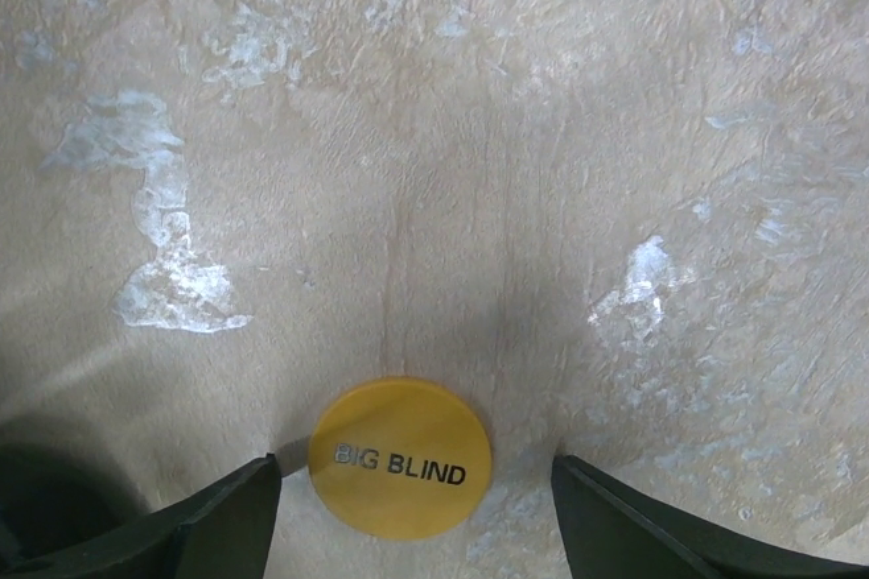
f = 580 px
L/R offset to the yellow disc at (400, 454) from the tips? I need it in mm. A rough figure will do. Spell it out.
four millimetres to the left
